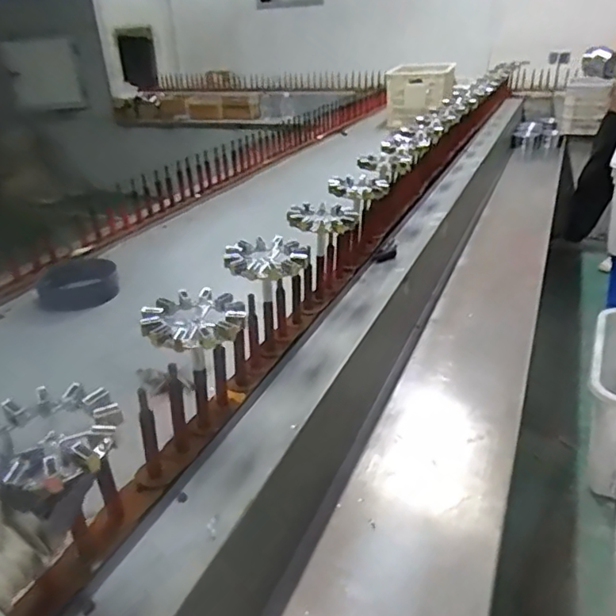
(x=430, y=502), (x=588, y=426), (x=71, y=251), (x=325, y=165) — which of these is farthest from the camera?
(x=325, y=165)

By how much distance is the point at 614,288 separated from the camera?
2.435 meters

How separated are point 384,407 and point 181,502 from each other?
51.4 cm

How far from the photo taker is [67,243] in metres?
1.469

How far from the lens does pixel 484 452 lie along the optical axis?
38.04 inches

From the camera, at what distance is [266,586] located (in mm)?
749

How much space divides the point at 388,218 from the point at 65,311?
2.620 feet

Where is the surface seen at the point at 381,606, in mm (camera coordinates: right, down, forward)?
(96, 390, 727)

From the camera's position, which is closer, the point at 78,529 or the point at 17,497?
the point at 17,497

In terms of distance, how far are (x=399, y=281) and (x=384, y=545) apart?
55.3 cm

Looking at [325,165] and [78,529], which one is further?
[325,165]

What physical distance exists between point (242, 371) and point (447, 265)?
95.5cm

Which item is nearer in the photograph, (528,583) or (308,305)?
(308,305)

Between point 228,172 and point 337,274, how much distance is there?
0.968 m

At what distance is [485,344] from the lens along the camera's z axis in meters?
1.271

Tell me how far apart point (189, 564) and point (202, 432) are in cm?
19.2

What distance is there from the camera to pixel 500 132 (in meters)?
2.449

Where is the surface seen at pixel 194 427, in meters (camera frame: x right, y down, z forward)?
(-0.154, 0.162, 0.756)

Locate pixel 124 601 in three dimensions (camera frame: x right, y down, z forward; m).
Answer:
(-0.183, 0.293, 0.559)

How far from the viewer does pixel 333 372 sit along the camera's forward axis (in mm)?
886

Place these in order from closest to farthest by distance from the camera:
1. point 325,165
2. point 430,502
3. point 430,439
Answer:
point 430,502 → point 430,439 → point 325,165

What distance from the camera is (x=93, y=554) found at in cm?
60.5

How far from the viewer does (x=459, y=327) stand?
4.368 ft
